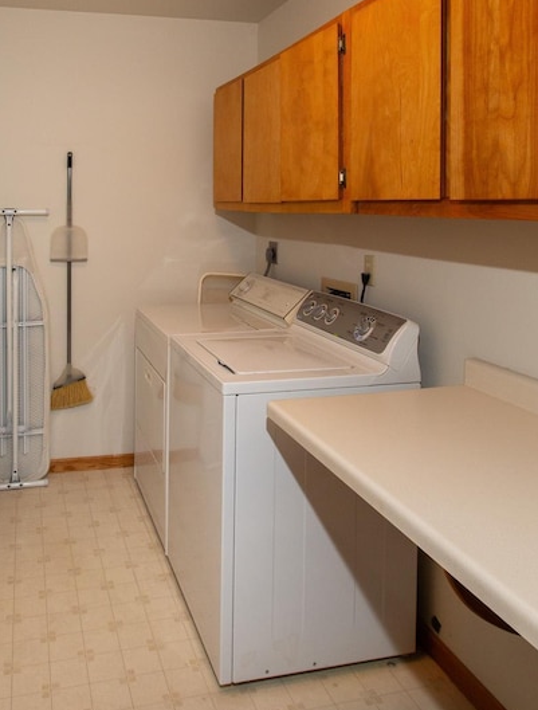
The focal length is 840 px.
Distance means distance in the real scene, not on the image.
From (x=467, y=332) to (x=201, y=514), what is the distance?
1018 mm

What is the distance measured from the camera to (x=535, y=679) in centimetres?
213

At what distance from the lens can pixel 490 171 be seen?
1.72 m

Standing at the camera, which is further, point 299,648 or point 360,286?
point 360,286

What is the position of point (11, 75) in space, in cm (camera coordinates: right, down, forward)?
(-127, -138, 418)

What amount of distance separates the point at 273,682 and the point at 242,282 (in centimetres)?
216

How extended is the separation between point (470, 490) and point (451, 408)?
65cm

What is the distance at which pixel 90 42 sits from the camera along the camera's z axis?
14.0ft

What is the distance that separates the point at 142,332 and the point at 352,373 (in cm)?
170

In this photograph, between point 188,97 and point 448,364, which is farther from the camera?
point 188,97

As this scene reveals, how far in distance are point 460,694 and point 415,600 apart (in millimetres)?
320

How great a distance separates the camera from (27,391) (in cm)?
435

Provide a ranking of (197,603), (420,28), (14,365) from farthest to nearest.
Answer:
(14,365), (197,603), (420,28)

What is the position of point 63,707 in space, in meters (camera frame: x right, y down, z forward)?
(-0.58, 1.00, 2.43)

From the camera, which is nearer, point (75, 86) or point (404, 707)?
point (404, 707)

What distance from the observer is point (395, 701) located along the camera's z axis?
2446mm

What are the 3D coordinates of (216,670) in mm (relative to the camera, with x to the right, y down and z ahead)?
(-155, 942, 2532)

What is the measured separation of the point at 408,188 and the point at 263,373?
0.73 metres

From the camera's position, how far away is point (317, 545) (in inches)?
99.4

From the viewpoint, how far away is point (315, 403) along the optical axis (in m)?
2.23

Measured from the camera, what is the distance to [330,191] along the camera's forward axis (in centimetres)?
255

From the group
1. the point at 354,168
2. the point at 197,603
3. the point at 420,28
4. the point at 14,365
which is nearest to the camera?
the point at 420,28

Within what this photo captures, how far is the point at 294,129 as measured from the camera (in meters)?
2.85
